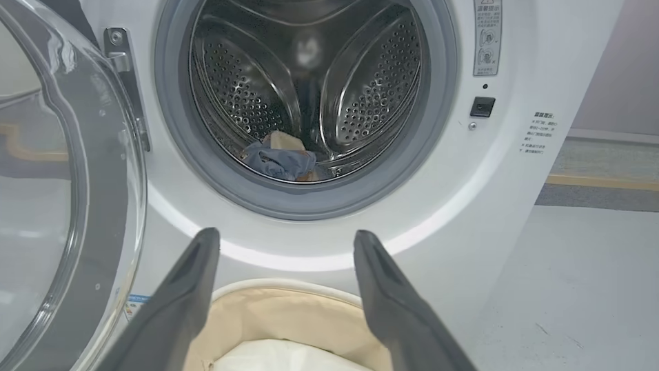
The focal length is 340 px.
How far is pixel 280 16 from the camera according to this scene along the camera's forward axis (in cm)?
63.5

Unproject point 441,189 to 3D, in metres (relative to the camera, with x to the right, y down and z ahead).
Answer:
(0.140, 0.005, 0.437)

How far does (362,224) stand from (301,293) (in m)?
0.135

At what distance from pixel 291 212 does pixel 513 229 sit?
285 millimetres

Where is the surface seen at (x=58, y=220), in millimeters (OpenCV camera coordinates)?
(-245, 31, 285)

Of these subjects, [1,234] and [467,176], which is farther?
[467,176]

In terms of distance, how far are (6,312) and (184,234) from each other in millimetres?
226

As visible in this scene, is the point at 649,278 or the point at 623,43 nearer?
the point at 649,278

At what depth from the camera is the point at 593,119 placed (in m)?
1.379

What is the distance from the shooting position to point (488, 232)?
44.8 centimetres

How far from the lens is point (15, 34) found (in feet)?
0.698

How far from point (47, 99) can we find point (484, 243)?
49.3 cm

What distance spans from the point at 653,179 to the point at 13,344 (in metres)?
1.588

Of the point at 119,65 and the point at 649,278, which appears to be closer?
the point at 119,65

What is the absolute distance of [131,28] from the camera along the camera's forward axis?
1.129 ft

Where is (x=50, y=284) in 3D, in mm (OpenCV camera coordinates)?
(-252, 89, 279)

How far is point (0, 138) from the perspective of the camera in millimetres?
223

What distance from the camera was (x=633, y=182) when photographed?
1147 mm

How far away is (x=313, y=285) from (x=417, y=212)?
0.177 metres

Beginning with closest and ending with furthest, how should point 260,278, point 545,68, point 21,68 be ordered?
point 21,68, point 545,68, point 260,278

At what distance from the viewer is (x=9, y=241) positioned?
24.4 cm

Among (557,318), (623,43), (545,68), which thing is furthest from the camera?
(623,43)

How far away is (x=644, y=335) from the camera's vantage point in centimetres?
71.2
